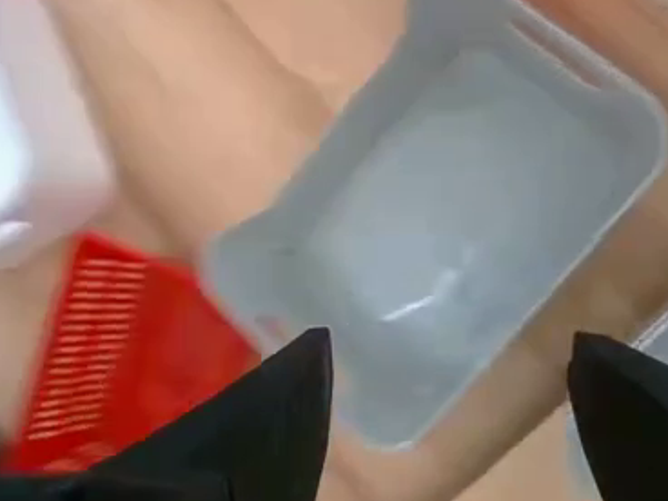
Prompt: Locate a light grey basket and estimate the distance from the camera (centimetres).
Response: (443, 211), 34.2 centimeters

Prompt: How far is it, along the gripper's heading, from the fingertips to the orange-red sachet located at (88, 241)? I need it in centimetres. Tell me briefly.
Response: The camera can't see the orange-red sachet from here.

